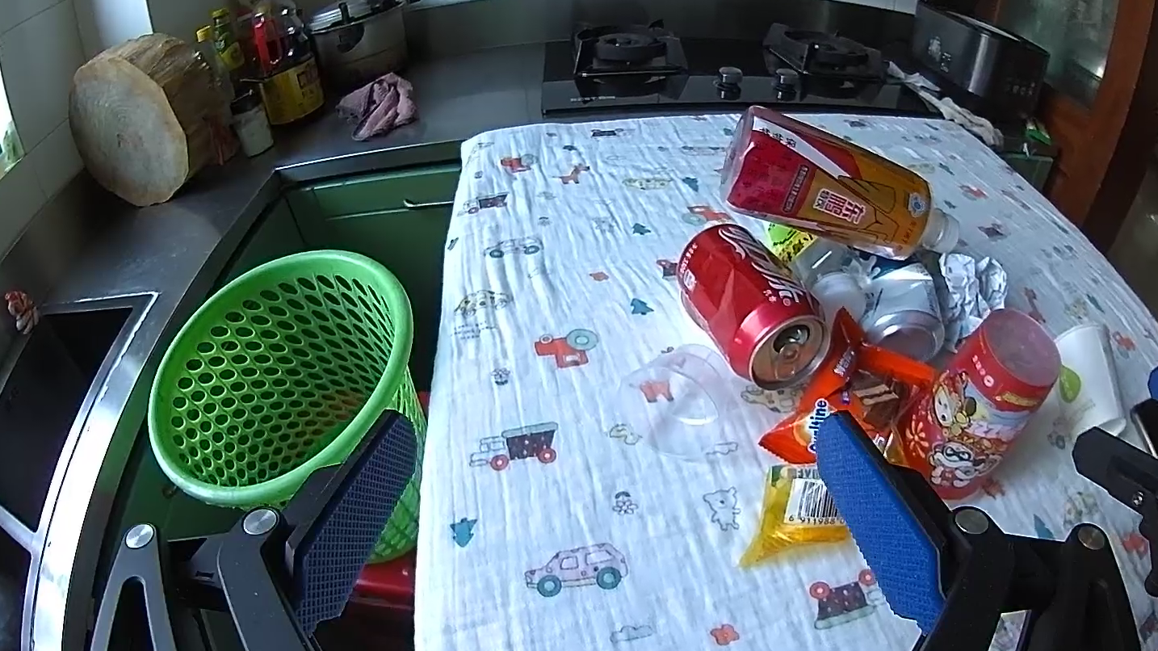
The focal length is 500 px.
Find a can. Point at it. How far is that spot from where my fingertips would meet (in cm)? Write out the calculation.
Where the fingertips would meet: at (616, 404), depth ≈ 13.1 cm
Can: at (762, 319), depth ≈ 26.3 cm
Forward = object depth − fingertip depth = 26.3 − 13.1 = 13.2 cm
Right of the fingertips ≈ 7.9 cm
Down from the fingertips ≈ -1.0 cm
Distance = √(forward² + right² + down²) = √(13.2² + 7.9² + (-1.0)²) = 15.4 cm
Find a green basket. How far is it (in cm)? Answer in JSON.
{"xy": [291, 359], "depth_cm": 46.2}
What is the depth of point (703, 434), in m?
0.299
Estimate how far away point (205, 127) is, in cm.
54.7
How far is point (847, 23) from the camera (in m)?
1.081
